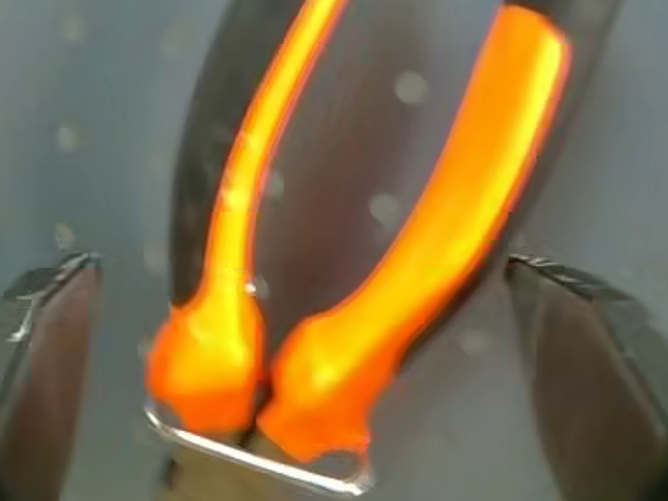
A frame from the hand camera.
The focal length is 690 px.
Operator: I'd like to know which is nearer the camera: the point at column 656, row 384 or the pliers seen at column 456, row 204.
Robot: the point at column 656, row 384
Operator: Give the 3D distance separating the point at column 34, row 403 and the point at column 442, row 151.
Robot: ~0.093 m
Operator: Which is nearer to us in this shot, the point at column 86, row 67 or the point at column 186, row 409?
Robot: the point at column 186, row 409
